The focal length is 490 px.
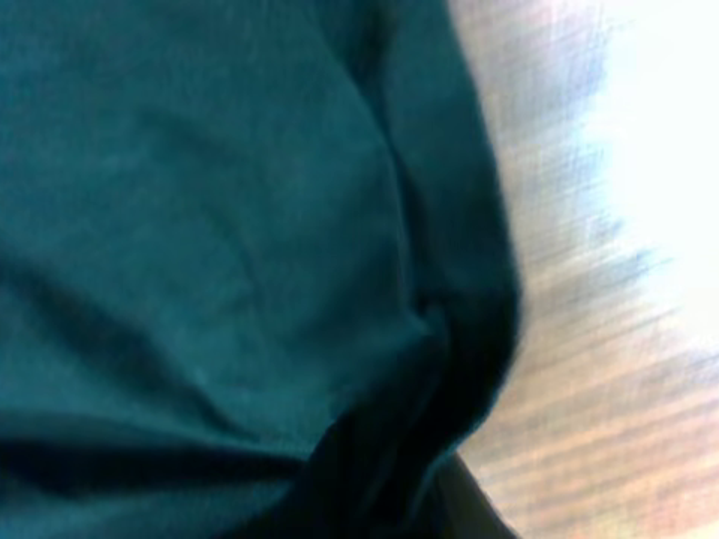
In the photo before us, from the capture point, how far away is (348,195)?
7.9 cm

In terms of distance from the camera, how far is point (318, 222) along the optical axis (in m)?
0.081

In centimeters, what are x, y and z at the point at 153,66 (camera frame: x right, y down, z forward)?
(-2.9, -2.9, 7.0)

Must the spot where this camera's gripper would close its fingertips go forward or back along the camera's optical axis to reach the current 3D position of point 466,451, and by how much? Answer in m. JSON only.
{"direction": "forward", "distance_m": 0.019}

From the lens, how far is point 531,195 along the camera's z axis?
82mm

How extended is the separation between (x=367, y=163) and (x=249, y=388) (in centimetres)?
5.0

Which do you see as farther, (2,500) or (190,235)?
(2,500)

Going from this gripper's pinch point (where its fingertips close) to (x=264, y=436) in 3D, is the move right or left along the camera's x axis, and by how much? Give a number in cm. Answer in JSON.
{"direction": "left", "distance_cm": 2.6}

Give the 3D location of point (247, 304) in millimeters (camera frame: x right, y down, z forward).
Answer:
(-20, 6, 89)

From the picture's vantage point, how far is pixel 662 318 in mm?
95

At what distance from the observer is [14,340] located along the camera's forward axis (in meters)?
0.092

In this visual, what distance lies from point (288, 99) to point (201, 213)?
0.94 inches

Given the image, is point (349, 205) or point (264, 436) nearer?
point (349, 205)

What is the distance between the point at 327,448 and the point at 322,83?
0.057 meters

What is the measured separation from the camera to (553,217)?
0.084 meters

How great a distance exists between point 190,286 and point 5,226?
0.098 feet

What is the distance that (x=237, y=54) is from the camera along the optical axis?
0.227ft

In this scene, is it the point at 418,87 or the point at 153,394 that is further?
the point at 153,394

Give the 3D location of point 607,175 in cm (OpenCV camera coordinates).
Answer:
(4.2, -1.6, 8.0)

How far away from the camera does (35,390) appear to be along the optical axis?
9.6 cm

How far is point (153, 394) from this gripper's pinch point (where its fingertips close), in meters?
0.047

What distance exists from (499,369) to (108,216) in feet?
0.253

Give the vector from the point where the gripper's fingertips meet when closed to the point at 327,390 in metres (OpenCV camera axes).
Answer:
(-0.012, -0.011, 0.001)

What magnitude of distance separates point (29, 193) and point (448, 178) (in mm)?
66

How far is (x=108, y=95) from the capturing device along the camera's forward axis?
0.238 feet
